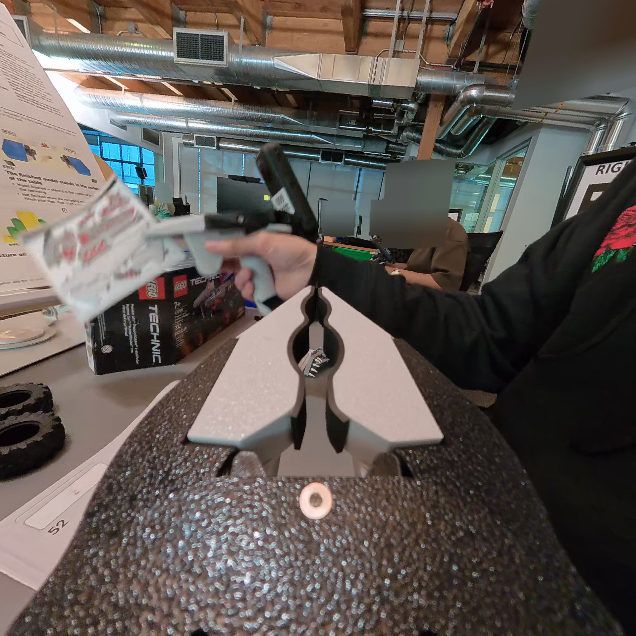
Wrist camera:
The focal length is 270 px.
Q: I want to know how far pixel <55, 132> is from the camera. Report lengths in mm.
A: 398 millimetres
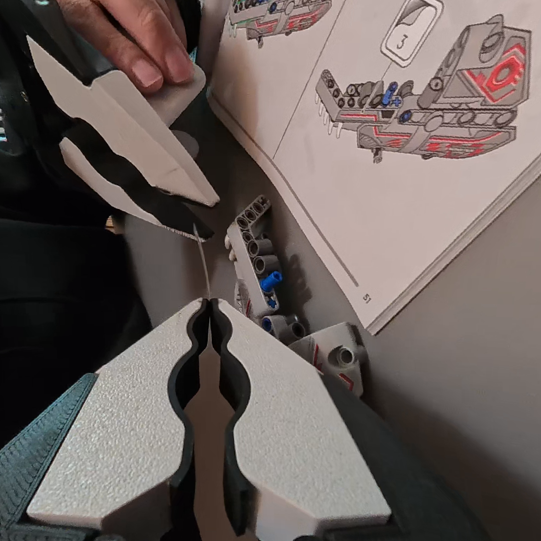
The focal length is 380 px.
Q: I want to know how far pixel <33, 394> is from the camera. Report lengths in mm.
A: 282 millimetres
